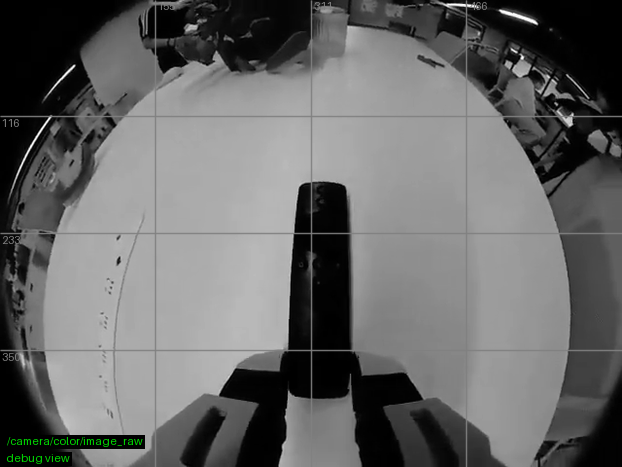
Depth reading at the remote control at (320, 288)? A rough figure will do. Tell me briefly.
Roughly 12 cm.
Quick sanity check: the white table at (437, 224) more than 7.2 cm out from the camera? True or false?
True
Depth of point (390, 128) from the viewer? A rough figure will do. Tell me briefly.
21 cm, roughly.
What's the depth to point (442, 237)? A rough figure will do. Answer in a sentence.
I'd say 16 cm.
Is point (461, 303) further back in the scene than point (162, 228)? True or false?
False
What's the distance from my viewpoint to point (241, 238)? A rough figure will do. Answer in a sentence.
It's 16 cm away.
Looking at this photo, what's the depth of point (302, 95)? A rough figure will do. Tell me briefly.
Estimated at 24 cm.
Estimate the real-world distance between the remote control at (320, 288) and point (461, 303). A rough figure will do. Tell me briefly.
Best guess: 12 cm.
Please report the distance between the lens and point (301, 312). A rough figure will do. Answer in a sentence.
Point (301, 312) sits about 11 cm away.
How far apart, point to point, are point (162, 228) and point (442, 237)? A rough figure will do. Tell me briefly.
Best guess: 27 cm.
